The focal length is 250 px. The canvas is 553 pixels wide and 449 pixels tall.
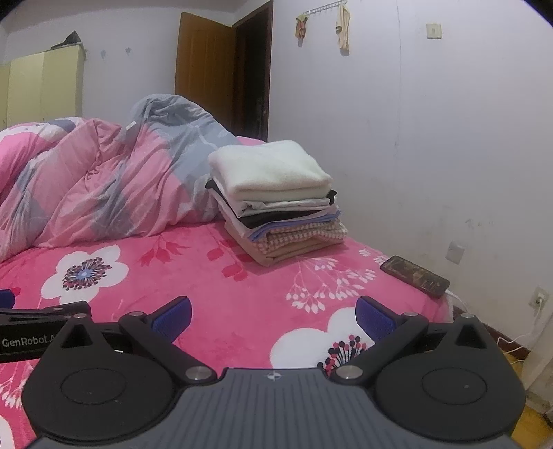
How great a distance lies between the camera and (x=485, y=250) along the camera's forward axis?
2.780 feet

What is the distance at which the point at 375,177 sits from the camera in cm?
130.0

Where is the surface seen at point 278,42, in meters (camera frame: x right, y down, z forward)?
(0.039, -1.584, 1.665)

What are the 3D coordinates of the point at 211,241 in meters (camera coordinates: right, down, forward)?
(-0.157, 0.011, 0.635)

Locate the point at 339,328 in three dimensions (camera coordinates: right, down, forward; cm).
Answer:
(9.8, 13.6, 35.7)

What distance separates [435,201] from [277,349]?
1082 millimetres

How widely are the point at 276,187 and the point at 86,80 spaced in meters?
2.594

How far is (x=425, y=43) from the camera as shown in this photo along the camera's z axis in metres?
0.813

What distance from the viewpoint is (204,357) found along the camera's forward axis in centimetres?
30.1

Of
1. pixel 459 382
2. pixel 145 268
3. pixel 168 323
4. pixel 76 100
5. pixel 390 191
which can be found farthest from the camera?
pixel 76 100

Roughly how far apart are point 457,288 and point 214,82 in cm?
267.9

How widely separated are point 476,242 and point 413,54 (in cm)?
94.7

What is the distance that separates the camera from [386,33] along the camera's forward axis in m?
0.958

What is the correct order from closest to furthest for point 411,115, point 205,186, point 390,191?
point 205,186 < point 411,115 < point 390,191

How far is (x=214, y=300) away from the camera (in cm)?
41.9

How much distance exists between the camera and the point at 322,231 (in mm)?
551

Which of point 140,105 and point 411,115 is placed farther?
point 411,115

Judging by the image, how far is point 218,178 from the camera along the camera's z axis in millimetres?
550

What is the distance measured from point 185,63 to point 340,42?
4.833 feet

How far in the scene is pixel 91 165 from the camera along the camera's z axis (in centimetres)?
64.2

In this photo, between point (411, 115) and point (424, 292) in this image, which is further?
point (411, 115)

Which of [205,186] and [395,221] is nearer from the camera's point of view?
[205,186]

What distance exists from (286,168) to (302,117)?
1394mm
